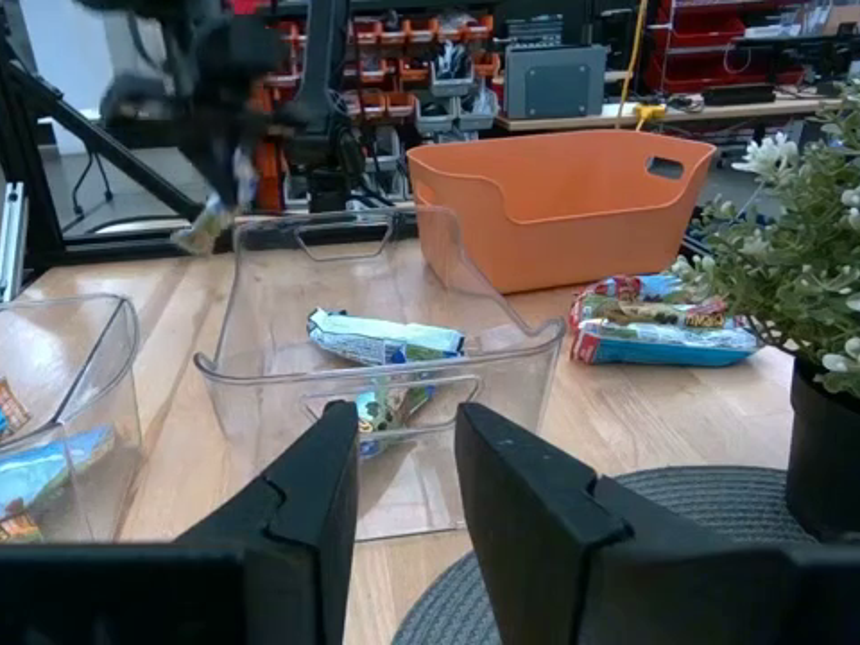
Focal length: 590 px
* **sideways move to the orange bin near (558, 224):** Right 16.7 centimeters
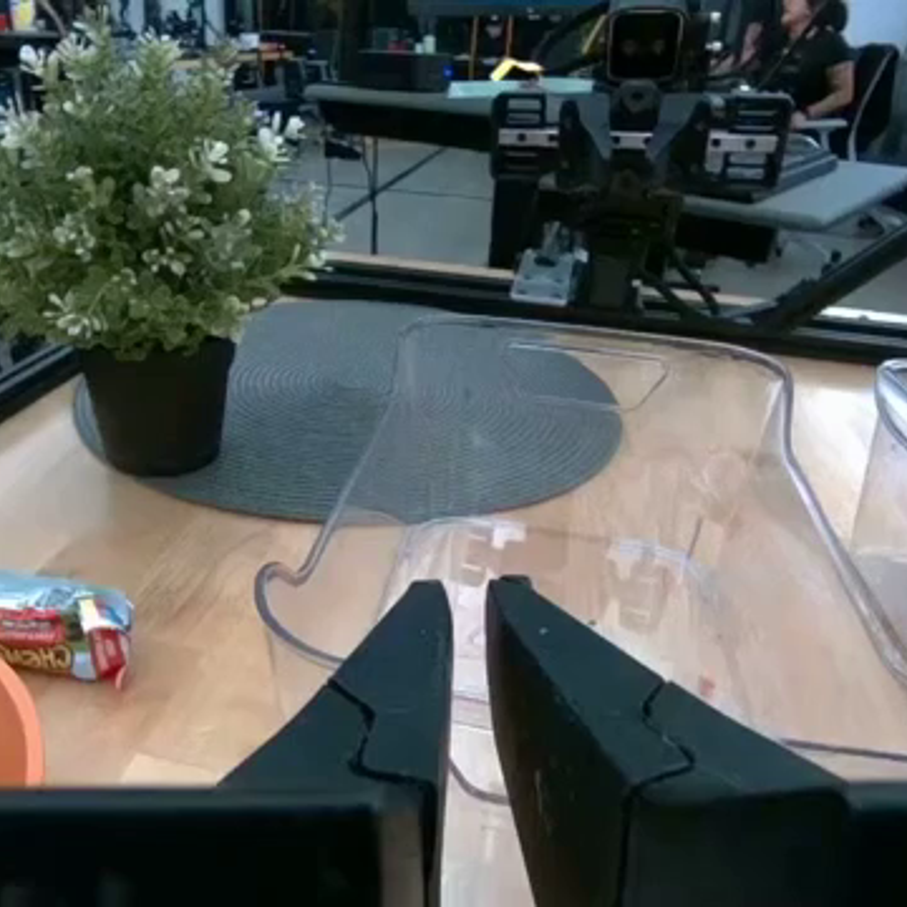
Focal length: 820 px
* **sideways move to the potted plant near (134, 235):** Left 12.5 centimeters
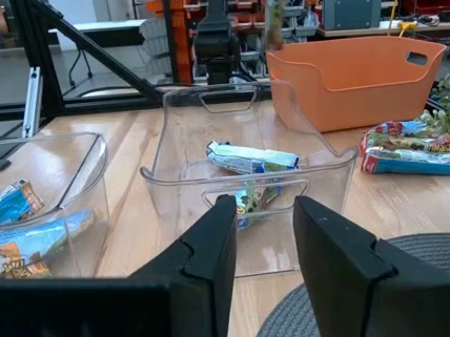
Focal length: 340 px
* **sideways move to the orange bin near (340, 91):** Right 14.5 centimeters
